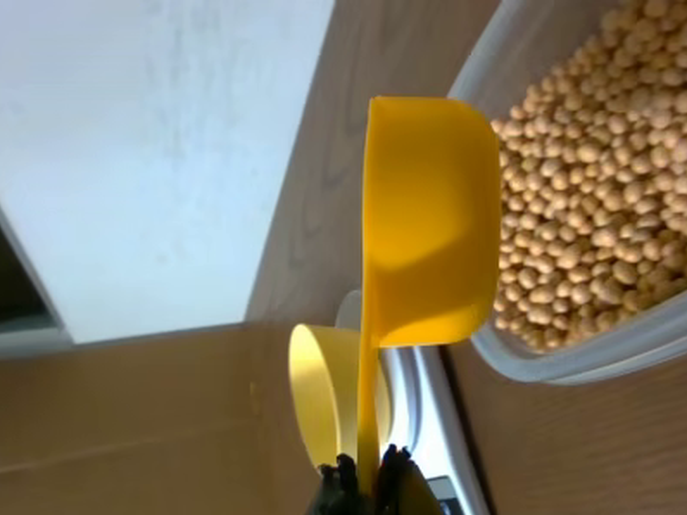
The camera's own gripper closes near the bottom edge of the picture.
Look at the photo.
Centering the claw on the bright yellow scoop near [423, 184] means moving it 13 mm to the right and 47 mm up.
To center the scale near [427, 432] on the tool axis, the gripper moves 49 mm to the right and 171 mm down.
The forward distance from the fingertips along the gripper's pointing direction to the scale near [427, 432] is 249 mm.
